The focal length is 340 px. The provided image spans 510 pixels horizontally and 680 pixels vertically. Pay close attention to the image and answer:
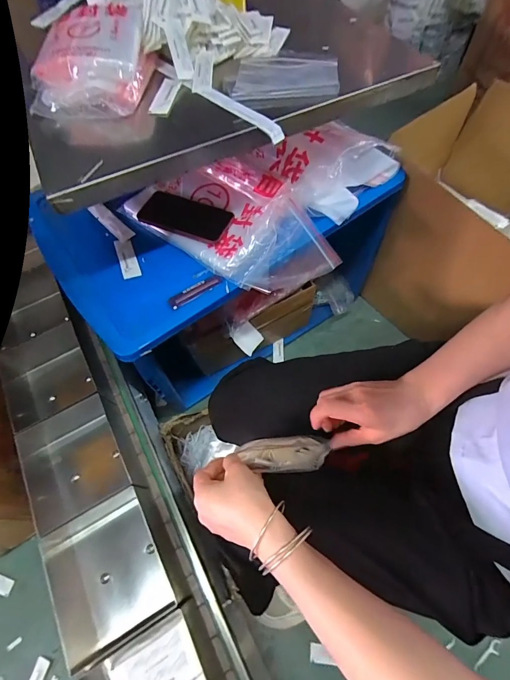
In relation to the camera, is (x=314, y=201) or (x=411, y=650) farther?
(x=314, y=201)

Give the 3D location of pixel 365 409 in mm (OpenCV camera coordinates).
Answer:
(119, 75, 365)

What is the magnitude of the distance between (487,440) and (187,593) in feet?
1.40

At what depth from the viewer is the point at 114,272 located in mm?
585

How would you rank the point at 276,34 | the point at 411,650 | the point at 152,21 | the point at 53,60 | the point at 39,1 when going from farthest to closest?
the point at 39,1 > the point at 276,34 > the point at 152,21 > the point at 53,60 > the point at 411,650

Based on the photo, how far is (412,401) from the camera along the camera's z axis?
377mm

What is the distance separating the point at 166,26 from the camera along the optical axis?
50.4 cm

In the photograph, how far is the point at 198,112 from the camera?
0.49 metres

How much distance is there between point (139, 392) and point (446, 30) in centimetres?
187.5

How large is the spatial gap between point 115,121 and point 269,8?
594 mm

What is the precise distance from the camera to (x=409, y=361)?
512 millimetres

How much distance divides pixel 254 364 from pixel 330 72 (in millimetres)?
455

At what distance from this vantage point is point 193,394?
0.91 meters

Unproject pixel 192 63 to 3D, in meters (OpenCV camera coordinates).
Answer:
(-0.097, -0.424, 0.512)

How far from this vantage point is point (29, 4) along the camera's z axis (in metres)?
0.74

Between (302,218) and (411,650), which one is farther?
(302,218)

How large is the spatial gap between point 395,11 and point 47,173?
6.058 feet

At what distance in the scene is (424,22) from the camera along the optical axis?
1.46 meters

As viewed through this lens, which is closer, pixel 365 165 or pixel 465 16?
pixel 365 165

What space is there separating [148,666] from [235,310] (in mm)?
576

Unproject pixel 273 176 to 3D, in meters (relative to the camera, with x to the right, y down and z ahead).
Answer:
(0.033, -0.294, 0.601)

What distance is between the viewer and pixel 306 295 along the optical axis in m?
0.84

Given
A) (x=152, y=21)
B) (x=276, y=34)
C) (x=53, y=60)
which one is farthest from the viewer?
(x=276, y=34)
